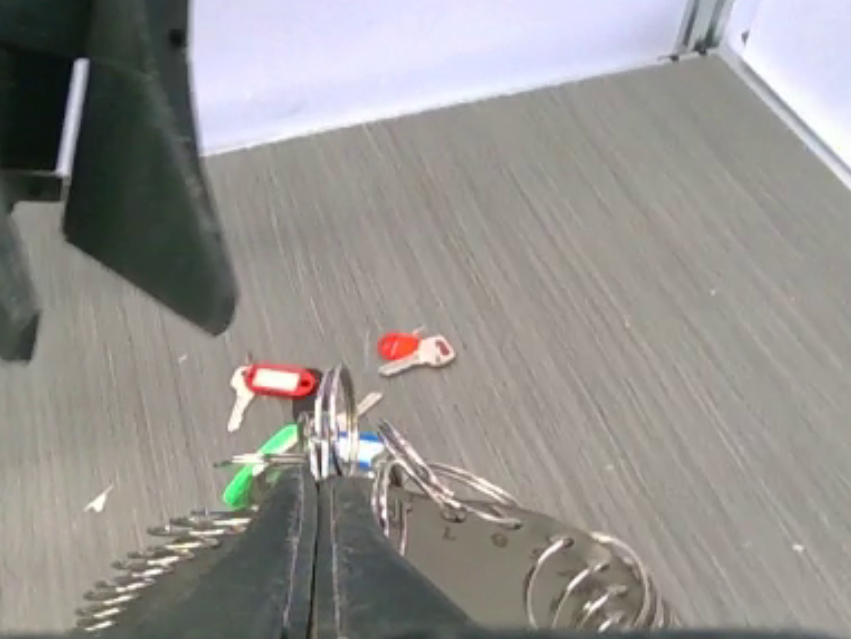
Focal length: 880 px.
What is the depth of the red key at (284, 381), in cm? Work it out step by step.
Real span: about 4.9 cm
Opposite edges: (244, 376), (315, 385)
Span in pixels = sqrt((315 - 244)^2 + (385 - 376)^2) = 72 px
Depth = focal length * real span / span in pixels = 880 * 4.9 / 72 = 59.9 cm
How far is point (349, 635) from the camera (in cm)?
7.8
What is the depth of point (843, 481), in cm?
52.6
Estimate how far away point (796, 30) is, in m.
0.743
